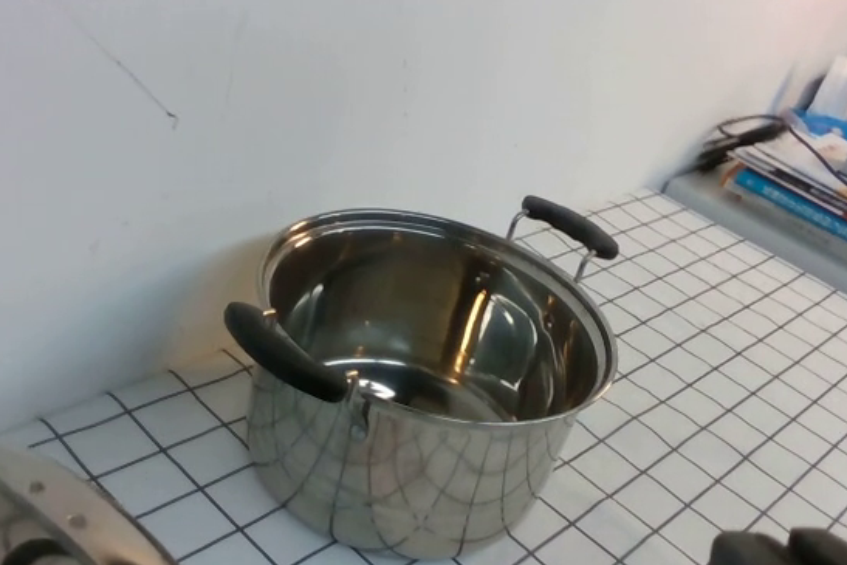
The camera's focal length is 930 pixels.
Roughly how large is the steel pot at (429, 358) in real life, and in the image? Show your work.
True span: about 21.3 cm
Opposite edges: (251, 395), (614, 367)
Span in pixels = sqrt((614 - 251)^2 + (395 - 367)^2) = 364 px
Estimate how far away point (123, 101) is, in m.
0.508
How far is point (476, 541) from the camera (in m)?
0.570
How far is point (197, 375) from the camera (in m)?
0.687
